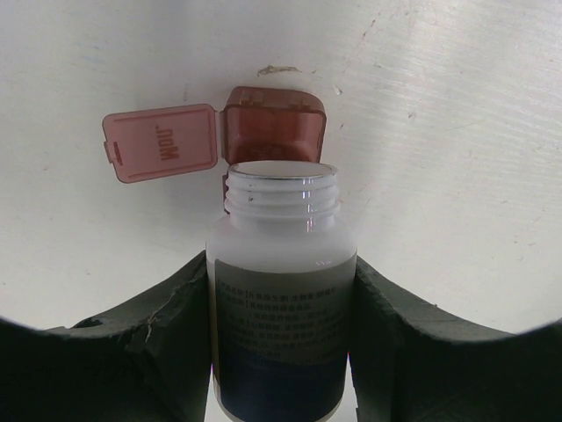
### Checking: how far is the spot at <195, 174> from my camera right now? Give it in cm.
~17.0 centimetres

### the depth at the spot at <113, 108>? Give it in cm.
~14.8 centimetres

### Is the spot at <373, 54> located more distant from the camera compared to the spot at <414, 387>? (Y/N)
Y

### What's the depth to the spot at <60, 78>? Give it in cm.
~14.0 centimetres

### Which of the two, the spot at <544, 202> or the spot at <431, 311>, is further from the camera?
the spot at <544, 202>

